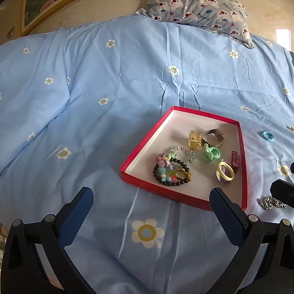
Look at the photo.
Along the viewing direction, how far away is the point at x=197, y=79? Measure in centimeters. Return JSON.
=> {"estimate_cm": 50.8}
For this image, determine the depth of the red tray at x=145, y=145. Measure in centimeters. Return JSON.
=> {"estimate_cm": 29.1}
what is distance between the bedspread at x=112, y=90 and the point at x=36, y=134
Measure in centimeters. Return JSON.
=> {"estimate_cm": 38.5}
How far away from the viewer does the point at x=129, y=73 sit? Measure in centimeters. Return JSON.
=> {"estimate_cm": 54.3}
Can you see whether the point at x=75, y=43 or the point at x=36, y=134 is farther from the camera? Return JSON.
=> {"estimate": "point at x=75, y=43"}
